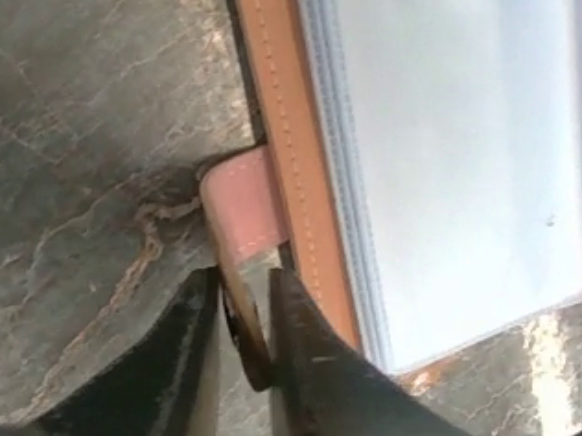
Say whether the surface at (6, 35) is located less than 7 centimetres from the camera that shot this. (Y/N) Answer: N
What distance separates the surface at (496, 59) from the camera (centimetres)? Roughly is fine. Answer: That's 16 centimetres.
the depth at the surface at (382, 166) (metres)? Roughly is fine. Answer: 0.16 metres.
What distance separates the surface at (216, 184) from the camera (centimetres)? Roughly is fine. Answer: I'd estimate 15 centimetres.
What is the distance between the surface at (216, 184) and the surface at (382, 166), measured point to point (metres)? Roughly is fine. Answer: Close to 0.03 metres.
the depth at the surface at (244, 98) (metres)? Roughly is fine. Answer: I'd estimate 0.15 metres.
